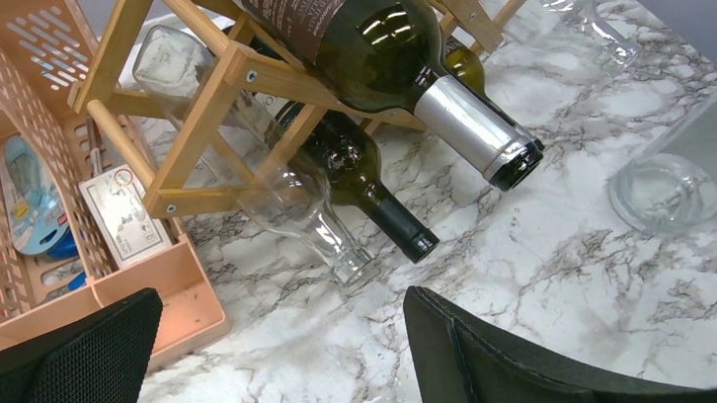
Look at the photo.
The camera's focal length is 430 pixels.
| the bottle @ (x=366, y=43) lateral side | right |
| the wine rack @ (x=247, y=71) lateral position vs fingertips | 2.3 cm to the left |
